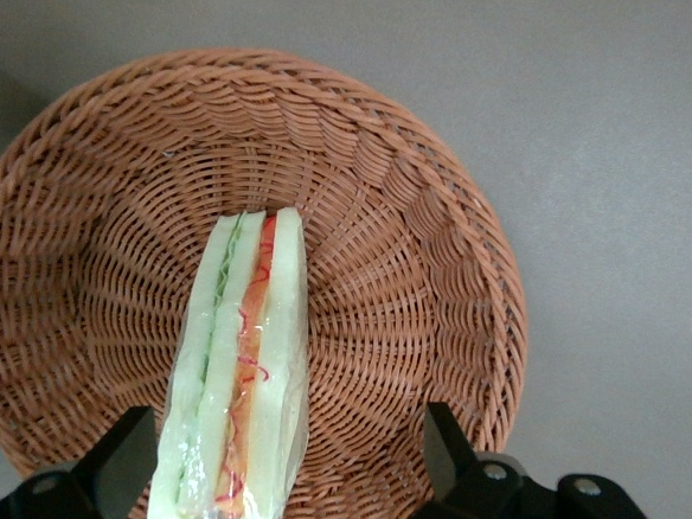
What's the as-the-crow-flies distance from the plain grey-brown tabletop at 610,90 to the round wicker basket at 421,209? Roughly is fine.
Approximately 124 mm.
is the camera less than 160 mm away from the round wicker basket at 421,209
nope
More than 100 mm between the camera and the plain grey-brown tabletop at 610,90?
yep
